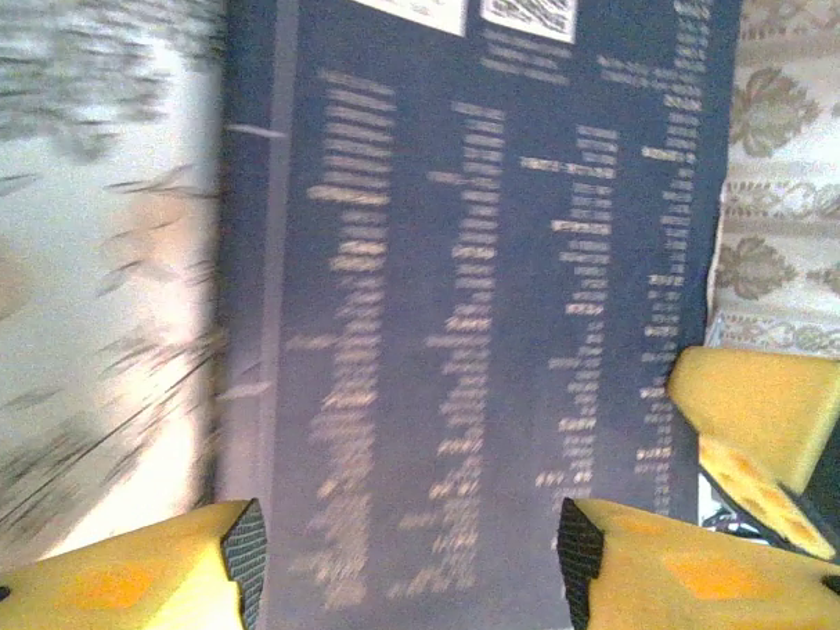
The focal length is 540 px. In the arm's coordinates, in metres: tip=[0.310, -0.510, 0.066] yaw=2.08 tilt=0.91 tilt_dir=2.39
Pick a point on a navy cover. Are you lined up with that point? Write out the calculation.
Navy cover: pixel (480, 299)
Spot straight below the gripper: (288, 469)
Error right in the picture ≈ 0.044 m
Error up in the picture ≈ 0.032 m
Picture right, in the arm's axes = (cos(yaw), sin(yaw)) = (cos(2.08), sin(2.08)) = (-0.487, 0.873)
Picture up, in the arm's axes = (-sin(yaw), cos(yaw)) = (-0.873, -0.487)
Move = error right · picture right + error up · picture up = 0.044 · (-0.487, 0.873) + 0.032 · (-0.873, -0.487) = (-0.049, 0.023) m
Goal = tip + move = (0.310, -0.510) + (-0.049, 0.023) = (0.261, -0.487) m
Distance to move = √((-0.049)² + 0.023²) = 0.054 m
Lined up (within 0.02 m)? 0.054 ≥ 0.02, so no
